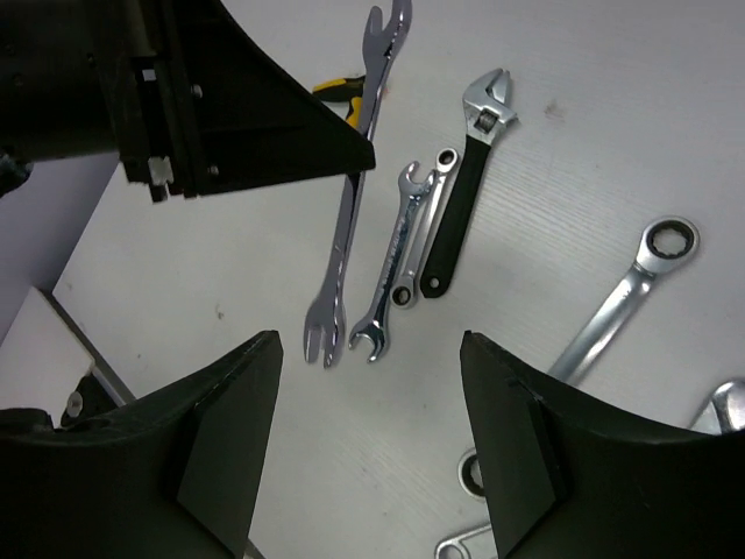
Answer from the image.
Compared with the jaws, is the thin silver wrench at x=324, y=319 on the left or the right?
left
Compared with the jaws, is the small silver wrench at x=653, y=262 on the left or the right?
right
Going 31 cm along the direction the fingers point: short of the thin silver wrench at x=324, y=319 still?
No
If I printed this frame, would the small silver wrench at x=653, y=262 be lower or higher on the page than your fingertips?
Higher
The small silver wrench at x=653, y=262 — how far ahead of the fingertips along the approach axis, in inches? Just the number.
4.6
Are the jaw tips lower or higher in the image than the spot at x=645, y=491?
Higher
